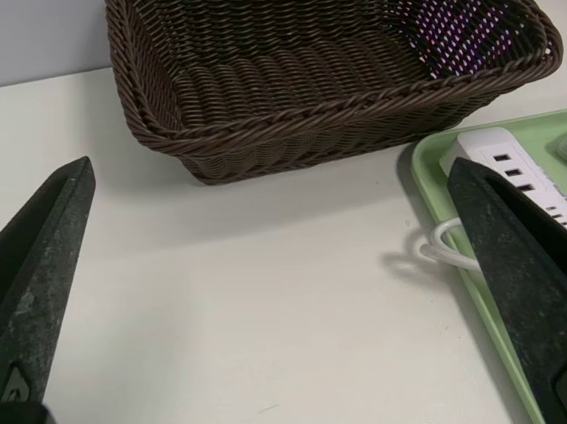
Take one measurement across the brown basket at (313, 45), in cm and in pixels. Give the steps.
Real size ≈ 29.7 cm
Edge pixels: (117, 84), (534, 3)
Size in pixels = √((534 - 117)² + (84 - 3)²) = 425 px
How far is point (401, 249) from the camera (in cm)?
34.4
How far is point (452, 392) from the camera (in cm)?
28.8
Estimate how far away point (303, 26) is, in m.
0.448
